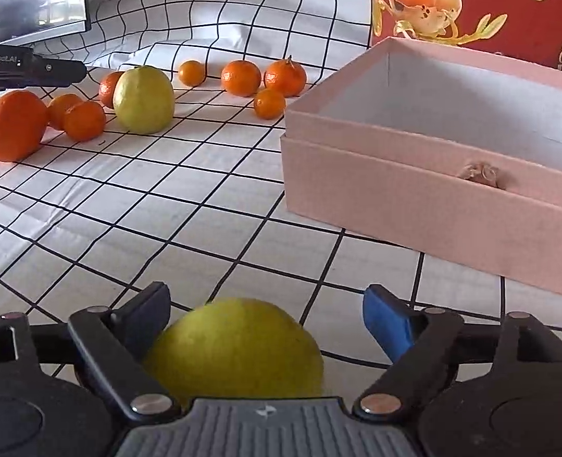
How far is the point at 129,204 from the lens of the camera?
0.259 meters

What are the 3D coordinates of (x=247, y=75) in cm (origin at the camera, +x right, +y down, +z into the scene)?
(-3.4, -15.7, 37.7)

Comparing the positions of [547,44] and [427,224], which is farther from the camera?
[547,44]

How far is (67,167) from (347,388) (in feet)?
0.985

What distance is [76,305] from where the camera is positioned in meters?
0.189

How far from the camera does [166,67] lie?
45.8cm

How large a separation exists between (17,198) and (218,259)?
20.7 centimetres

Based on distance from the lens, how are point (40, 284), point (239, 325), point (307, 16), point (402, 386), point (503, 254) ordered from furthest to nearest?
point (307, 16)
point (40, 284)
point (503, 254)
point (239, 325)
point (402, 386)

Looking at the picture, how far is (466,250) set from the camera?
7.26 inches

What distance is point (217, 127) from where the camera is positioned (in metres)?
0.340

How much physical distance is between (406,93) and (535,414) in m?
0.337

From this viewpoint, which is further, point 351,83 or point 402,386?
point 351,83

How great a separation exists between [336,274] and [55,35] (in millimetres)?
538

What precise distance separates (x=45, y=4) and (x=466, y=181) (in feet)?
1.948

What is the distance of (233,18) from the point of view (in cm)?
42.7

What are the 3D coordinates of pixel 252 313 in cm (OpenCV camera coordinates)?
(-0.8, 2.3, 10.4)

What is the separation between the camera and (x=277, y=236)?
8.79 inches

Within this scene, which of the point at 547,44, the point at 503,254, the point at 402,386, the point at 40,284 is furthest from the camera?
the point at 547,44

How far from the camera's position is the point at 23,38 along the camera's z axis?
484 mm

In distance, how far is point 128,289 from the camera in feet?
0.649

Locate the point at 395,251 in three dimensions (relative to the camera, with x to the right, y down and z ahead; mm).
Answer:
(62, 13, 205)

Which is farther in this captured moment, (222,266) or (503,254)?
(222,266)

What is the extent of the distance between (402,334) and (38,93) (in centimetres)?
51.2
